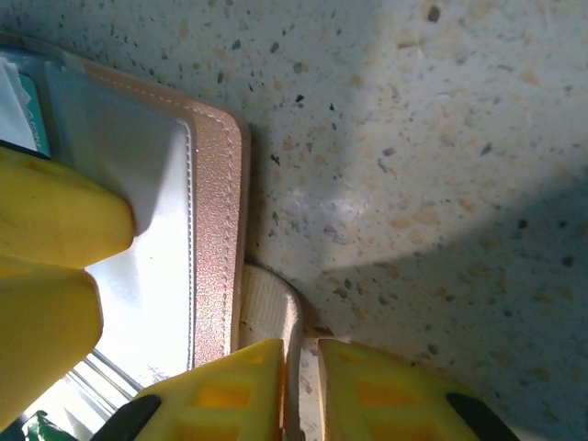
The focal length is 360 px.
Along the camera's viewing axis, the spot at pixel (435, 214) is 6.5 centimetres out.
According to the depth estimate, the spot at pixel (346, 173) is 7.2 centimetres from the camera.
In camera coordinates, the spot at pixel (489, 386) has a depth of 7.2 centimetres.
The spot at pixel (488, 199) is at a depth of 5.9 centimetres.
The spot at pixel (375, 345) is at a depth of 8.5 centimetres.
